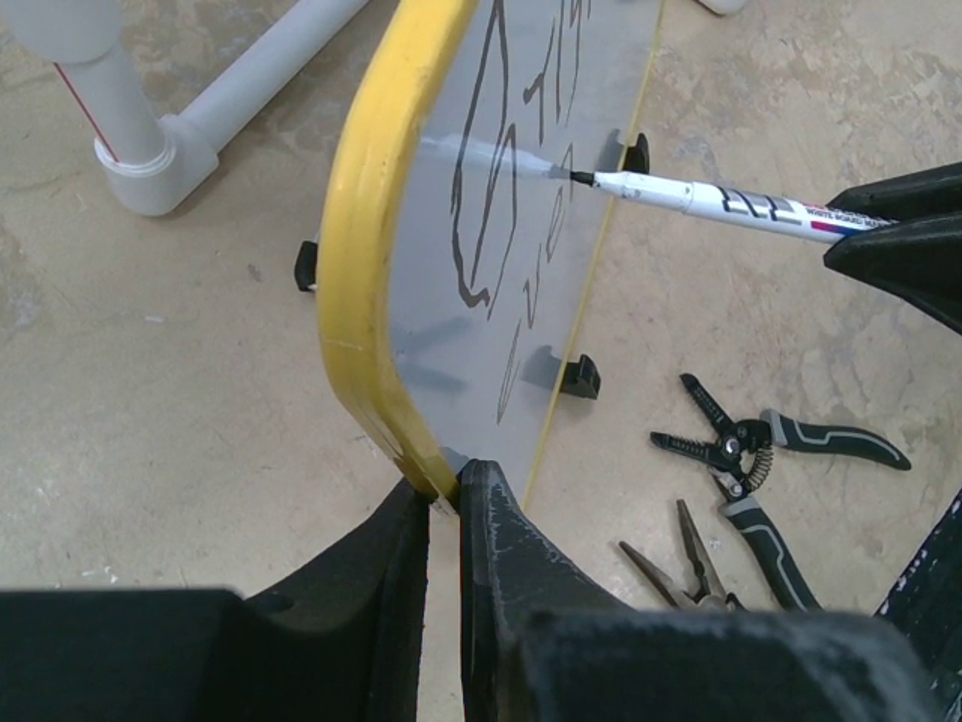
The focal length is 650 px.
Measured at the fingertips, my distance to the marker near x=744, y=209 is 4.5 inches.
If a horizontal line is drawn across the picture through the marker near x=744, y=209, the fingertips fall below it.
